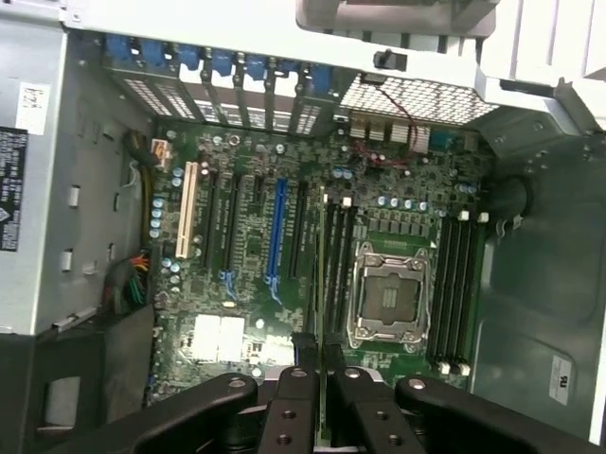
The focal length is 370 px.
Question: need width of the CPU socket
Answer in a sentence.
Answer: The real width of the CPU socket is roughly 7.8 cm.

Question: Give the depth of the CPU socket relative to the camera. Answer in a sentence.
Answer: From the look of it, the CPU socket is 36.1 cm from the camera.

